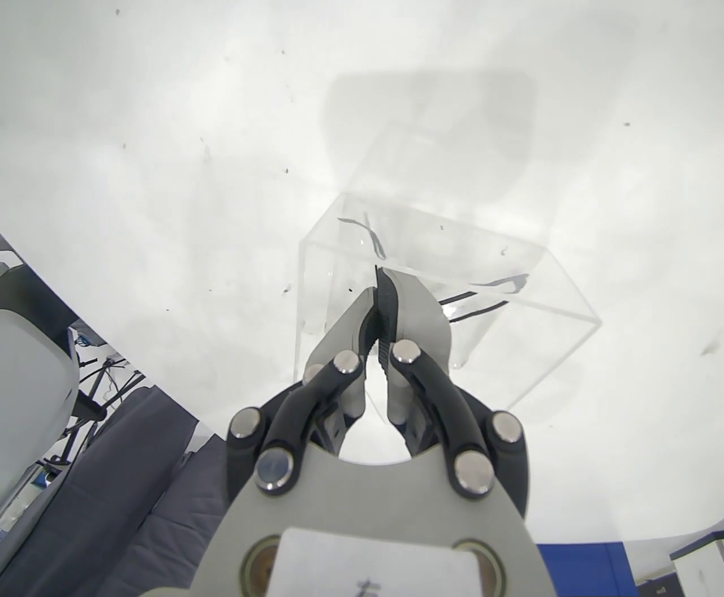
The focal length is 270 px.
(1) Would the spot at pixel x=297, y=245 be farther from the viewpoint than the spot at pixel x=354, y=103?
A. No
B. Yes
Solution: B. Yes
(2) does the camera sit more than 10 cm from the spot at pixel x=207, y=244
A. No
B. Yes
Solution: B. Yes
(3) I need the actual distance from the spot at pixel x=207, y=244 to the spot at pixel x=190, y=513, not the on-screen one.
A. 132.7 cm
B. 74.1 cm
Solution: B. 74.1 cm
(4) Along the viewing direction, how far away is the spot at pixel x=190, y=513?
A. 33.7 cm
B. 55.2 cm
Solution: B. 55.2 cm
